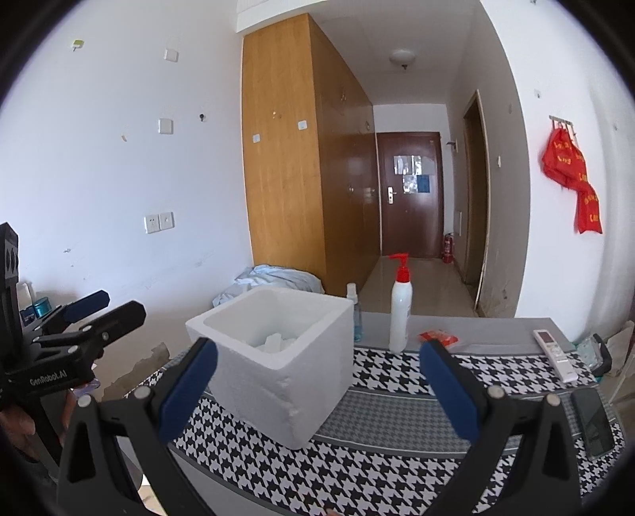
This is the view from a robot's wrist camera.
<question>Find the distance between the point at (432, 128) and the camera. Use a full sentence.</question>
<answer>The photo places the point at (432, 128) at a depth of 9.9 feet.</answer>
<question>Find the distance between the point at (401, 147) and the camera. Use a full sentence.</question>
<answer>The photo places the point at (401, 147) at a depth of 10.9 feet.</answer>
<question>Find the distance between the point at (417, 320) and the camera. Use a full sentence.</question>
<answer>The photo places the point at (417, 320) at a depth of 1.9 feet.</answer>
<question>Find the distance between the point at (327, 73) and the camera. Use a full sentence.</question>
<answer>The photo places the point at (327, 73) at a depth of 4.7 feet.</answer>
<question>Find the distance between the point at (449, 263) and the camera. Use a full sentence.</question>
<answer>The photo places the point at (449, 263) at a depth of 10.9 feet.</answer>
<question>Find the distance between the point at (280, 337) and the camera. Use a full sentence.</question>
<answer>The photo places the point at (280, 337) at a depth of 1.3 feet.</answer>
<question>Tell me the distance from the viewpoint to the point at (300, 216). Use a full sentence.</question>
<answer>The distance between the lens and the point at (300, 216) is 5.2 feet.</answer>
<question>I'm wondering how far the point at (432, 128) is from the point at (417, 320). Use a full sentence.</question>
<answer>The point at (432, 128) lies at a distance from the point at (417, 320) of about 12.2 feet.</answer>
